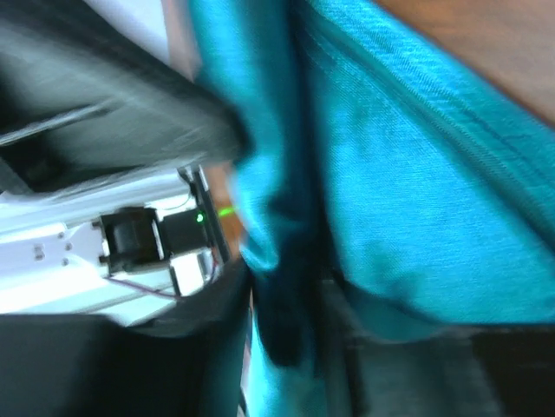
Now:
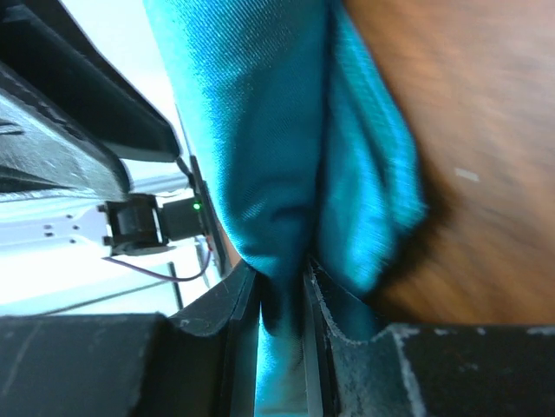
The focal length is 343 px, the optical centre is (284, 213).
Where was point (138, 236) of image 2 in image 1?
[137, 253]
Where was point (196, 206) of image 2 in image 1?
[199, 217]
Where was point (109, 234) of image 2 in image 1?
[106, 253]
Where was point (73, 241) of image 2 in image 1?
[65, 263]
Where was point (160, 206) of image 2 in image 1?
[161, 219]
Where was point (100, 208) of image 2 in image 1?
[94, 225]
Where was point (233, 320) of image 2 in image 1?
on the gripper
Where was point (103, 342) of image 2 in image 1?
on the gripper
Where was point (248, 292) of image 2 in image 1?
on the gripper
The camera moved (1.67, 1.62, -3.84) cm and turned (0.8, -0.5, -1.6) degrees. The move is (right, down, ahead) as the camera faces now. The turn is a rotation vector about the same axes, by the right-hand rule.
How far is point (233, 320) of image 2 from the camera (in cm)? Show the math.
In image 1: it moves with the camera, so can't triangulate
Estimated depth ≈ 7.5 cm
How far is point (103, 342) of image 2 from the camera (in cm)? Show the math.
In image 1: it moves with the camera, so can't triangulate
Estimated depth ≈ 3.2 cm
